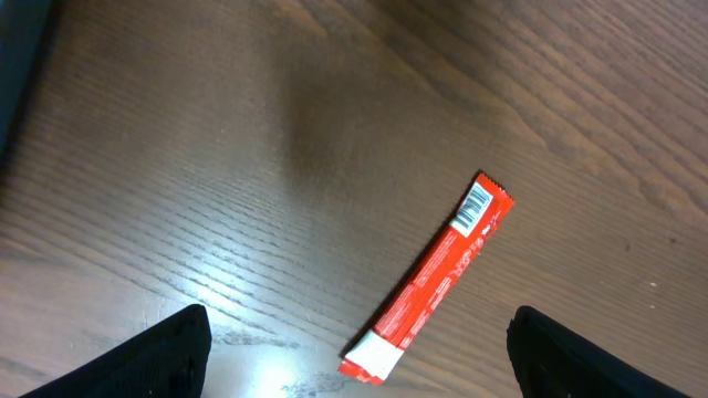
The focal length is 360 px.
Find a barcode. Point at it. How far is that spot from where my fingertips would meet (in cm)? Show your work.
Where the fingertips would meet: pixel (353, 326), depth: about 9.5 cm
Barcode: pixel (478, 200), depth: about 23.1 cm
Forward = object depth - fingertip depth = 23.1 - 9.5 = 13.6 cm
Right of the fingertips: about 7.9 cm
Down from the fingertips: about -3.3 cm
Straight-line distance = sqrt(forward^2 + right^2 + down^2) = sqrt(13.6^2 + 7.9^2 + (-3.3)^2) = 16.1 cm
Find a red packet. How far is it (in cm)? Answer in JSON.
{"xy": [370, 360], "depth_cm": 23.2}
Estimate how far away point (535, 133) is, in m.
0.239
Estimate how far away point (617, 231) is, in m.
0.257
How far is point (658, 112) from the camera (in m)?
0.251
